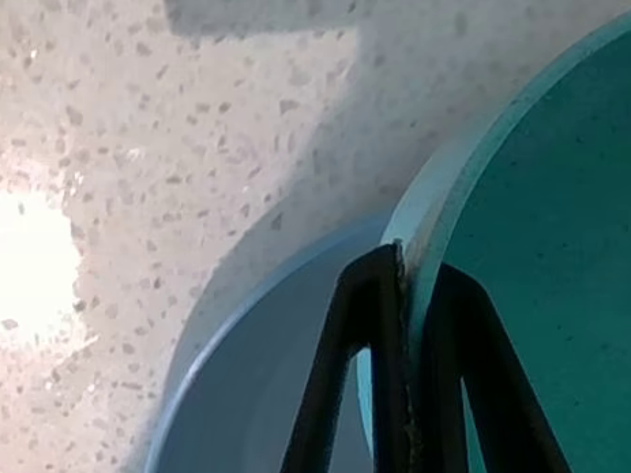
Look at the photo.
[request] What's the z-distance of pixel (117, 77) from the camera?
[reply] About 8.7 inches
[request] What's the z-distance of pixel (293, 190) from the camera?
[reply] About 9.5 inches
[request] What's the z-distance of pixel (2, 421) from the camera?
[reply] About 9.6 inches
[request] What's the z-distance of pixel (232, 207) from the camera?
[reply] About 9.4 inches
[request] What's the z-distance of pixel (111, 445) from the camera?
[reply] About 10.0 inches
